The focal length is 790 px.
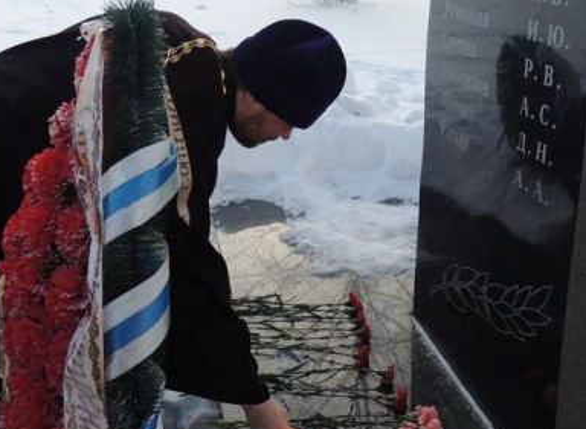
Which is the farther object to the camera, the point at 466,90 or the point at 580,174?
the point at 466,90

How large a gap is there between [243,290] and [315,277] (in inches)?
14.9

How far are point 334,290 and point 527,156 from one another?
64.1 inches

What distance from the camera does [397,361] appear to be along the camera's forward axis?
10.6ft

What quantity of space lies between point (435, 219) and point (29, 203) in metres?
1.96

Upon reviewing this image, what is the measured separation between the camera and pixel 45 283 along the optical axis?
1.62 m

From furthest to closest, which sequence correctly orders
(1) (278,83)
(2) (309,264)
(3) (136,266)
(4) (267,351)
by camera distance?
1. (2) (309,264)
2. (4) (267,351)
3. (1) (278,83)
4. (3) (136,266)

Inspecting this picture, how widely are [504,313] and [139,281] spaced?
1447mm

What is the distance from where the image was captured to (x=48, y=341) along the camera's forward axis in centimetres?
161

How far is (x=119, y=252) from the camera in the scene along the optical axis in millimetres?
1587

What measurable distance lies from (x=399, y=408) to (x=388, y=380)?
0.66 ft

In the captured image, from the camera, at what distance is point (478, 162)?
278cm

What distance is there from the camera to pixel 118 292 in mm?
1592

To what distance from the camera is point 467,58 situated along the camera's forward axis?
2777 millimetres

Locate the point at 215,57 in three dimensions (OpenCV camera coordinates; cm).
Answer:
(-20, -40, 203)

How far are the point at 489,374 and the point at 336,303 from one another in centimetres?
104

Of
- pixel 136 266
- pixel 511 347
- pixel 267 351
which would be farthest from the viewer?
pixel 267 351

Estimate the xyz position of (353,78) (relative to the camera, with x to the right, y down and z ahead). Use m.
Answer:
(0.52, -1.17, 6.78)

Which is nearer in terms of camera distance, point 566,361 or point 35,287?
point 35,287

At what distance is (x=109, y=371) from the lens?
1.57 metres

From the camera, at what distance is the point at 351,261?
413 centimetres

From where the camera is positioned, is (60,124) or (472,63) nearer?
(60,124)

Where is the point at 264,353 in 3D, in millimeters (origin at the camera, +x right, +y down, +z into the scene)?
(-116, 576, 3268)
